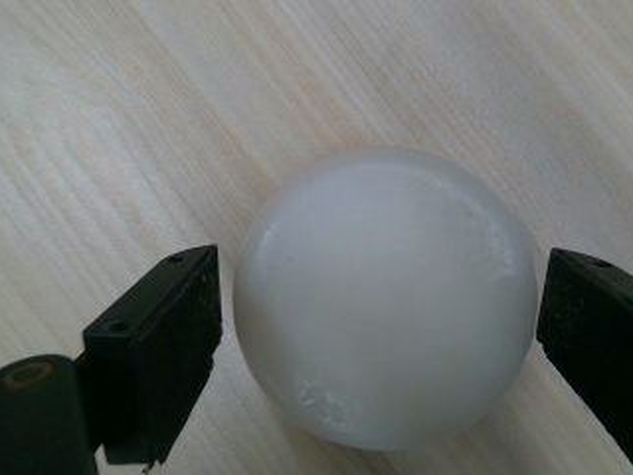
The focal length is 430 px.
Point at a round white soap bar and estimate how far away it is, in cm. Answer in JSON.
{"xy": [386, 284], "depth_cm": 8.6}
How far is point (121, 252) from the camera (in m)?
0.121
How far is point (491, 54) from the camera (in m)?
0.120
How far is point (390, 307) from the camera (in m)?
0.086
